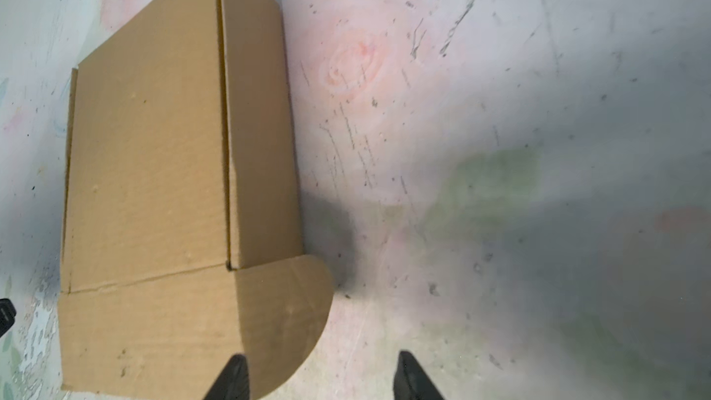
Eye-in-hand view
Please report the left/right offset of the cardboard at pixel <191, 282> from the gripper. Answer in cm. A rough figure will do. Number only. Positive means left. 5
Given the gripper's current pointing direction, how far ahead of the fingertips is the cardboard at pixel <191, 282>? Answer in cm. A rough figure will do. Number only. 5
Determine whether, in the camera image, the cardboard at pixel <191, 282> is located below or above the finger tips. above
